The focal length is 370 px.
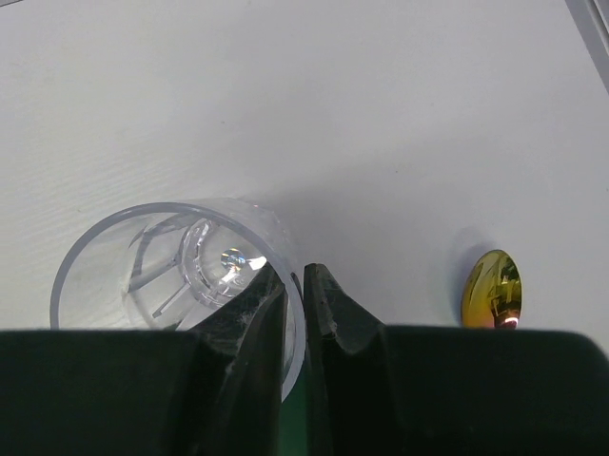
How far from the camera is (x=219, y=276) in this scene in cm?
20.5

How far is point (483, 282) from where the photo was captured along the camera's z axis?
217 millimetres

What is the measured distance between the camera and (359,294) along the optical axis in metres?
0.227

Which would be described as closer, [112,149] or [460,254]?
[112,149]

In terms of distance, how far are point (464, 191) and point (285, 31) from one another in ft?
0.509

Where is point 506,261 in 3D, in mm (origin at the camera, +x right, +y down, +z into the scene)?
(121, 22, 219)

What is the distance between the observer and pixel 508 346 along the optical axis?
33mm

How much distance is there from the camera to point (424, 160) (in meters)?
0.242

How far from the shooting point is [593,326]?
0.820 ft

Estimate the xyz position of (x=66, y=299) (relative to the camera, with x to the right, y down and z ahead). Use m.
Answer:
(-0.084, 0.026, 0.131)

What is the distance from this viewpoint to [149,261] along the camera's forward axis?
16.6cm

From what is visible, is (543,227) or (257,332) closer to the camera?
(257,332)

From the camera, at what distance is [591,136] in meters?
0.265

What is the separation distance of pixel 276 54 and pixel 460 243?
16.8 cm

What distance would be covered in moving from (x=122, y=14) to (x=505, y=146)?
0.260 metres

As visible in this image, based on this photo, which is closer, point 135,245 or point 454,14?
point 135,245

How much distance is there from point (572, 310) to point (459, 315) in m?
0.083
